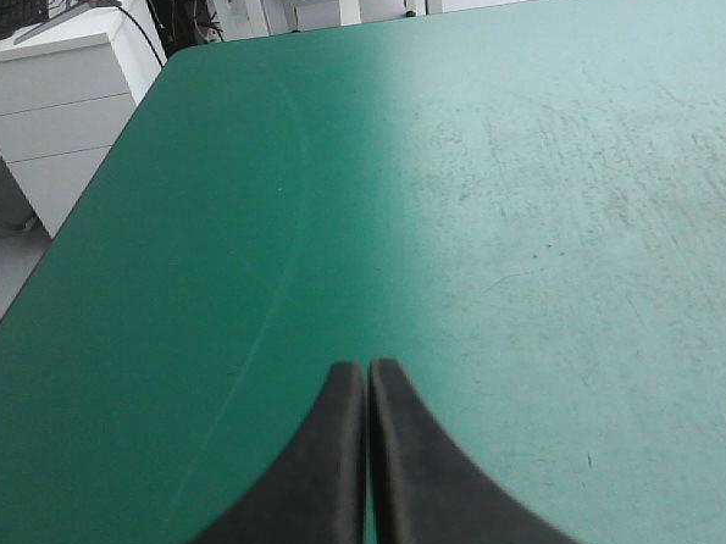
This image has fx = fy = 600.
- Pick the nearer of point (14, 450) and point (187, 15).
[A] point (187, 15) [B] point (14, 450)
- B
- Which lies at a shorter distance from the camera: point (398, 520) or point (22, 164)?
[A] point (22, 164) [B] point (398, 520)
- B
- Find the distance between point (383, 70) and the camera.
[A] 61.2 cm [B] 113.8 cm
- A
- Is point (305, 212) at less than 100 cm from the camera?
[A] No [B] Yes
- B
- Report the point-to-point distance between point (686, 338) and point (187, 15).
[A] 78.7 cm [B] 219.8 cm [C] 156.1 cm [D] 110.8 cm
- B
